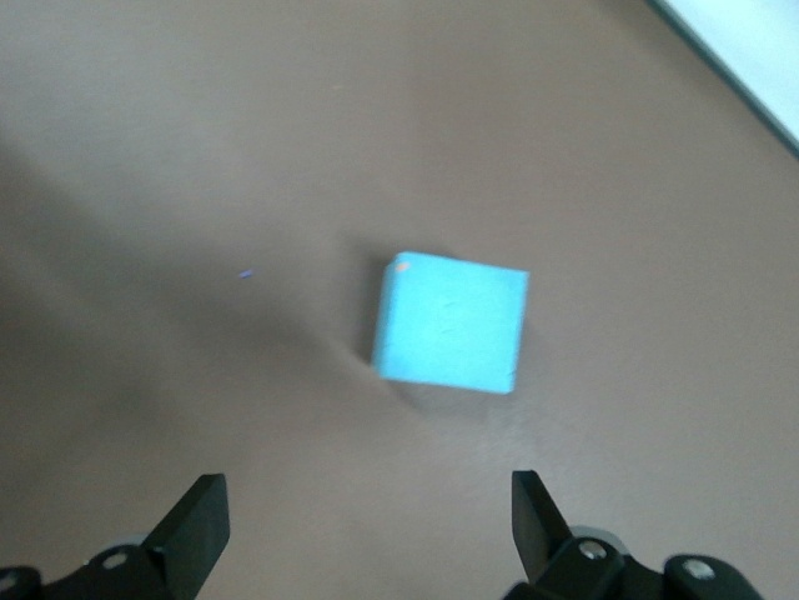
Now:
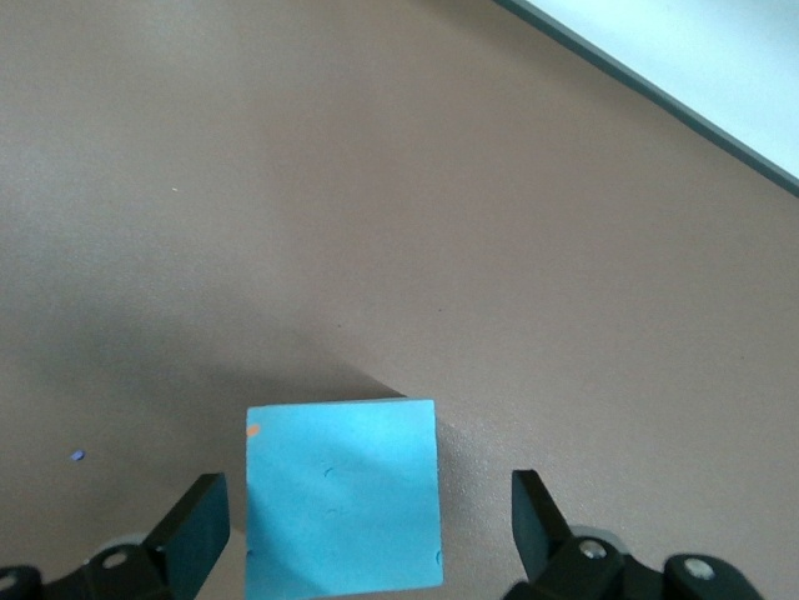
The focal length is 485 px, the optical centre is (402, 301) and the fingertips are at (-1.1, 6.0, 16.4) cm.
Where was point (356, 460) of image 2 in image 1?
[467, 301]
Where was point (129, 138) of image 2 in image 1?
[308, 36]
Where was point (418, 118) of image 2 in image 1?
[538, 63]
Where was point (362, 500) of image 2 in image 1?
[466, 328]
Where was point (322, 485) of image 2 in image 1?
[442, 313]
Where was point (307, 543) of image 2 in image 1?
[427, 347]
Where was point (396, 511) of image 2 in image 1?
[487, 340]
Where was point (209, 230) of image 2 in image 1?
[358, 126]
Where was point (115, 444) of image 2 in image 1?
[272, 272]
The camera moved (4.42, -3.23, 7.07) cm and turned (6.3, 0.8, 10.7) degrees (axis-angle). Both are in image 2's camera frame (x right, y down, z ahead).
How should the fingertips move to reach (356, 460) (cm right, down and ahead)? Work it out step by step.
Match in image 1: (467, 301)
Lens distortion: small
With the camera's turn undone = (467, 301) rotated by (-6.3, -0.8, -10.7) degrees = (464, 343)
Shift in y = 343 - 460 = -117 px
Pixels from centre = 343 - 301 = 42 px
Depth = (focal length * move down - pixels from centre * move ahead) / shift = (485 * (-3.23) - 42 * 7.07) / (-117) = (-1566.55 - 296.94) / (-117) = -1863.49 / (-117) = 15.9 cm
Right of the camera = (x - centre x) * depth / focal length = (356 - 402) * 15.9 / 485 = -1.5 cm
Down from the camera = (y - centre y) * depth / focal length = (460 - 301) * 15.9 / 485 = 5.2 cm
Offset = (right, down, depth) - fingertips = (-1.5, 5.2, 15.9) - (-1.1, 6.0, 16.4) = (-0.4, -0.8, -0.5) cm
Would the fingertips close on that exact spot? yes
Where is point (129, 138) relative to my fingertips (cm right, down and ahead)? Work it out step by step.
Match in image 1: (308, 36)
Lens distortion: small
With the camera's turn undone = (308, 36) rotated by (-6.3, -0.8, -10.7) degrees = (265, 122)
Shift in x = 265 - 129 = 136 px
Pixels from centre = 265 - 402 = -137 px
Depth = (focal length * move right - pixels from centre * move ahead) / shift = (485 * 4.42 - (-137) * 7.07) / 136 = (2143.7 - (-968.59)) / 136 = 3112.29 / 136 = 22.9 cm
Right of the camera: about -13.1 cm
Down from the camera: about -7.8 cm
Offset = (right, down, depth) - fingertips = (-13.1, -7.8, 22.9) - (-1.1, 6.0, 16.4) = (-12.0, -13.8, 6.5) cm
Would the fingertips close on that exact spot? no
